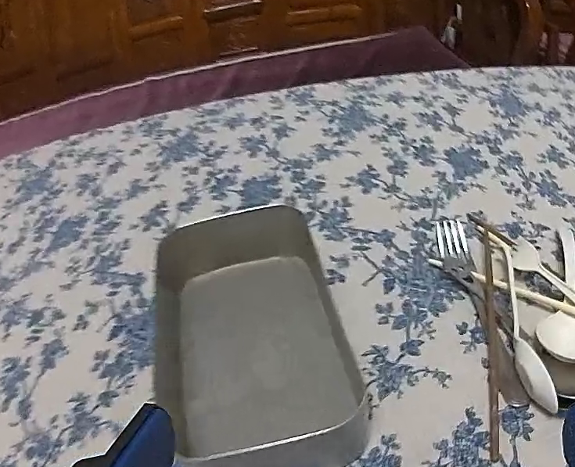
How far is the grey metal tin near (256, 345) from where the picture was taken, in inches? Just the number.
13.8
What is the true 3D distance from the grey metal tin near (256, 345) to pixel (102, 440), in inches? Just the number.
5.4
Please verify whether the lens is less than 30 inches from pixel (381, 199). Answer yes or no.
yes
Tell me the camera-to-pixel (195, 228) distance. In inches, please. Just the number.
15.5
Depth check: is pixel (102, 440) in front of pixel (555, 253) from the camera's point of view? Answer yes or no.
yes
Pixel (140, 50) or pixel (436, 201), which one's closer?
pixel (436, 201)
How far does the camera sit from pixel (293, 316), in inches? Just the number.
14.6
